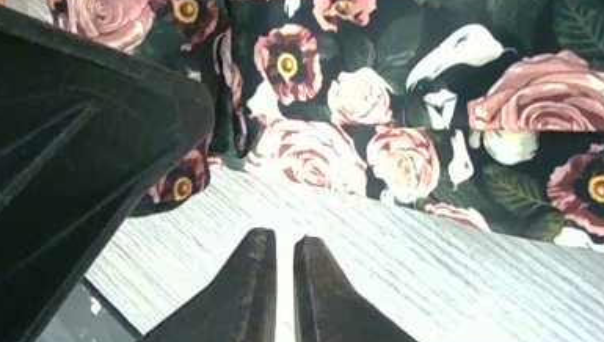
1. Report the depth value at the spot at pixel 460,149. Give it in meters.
roughly 0.163 m
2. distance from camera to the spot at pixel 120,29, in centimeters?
roughly 17.8 cm
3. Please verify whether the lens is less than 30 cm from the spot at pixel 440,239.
yes
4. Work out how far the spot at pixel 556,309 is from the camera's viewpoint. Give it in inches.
roughly 6.8 in
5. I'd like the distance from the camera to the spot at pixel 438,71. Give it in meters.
roughly 0.156 m
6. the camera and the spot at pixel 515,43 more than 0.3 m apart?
no
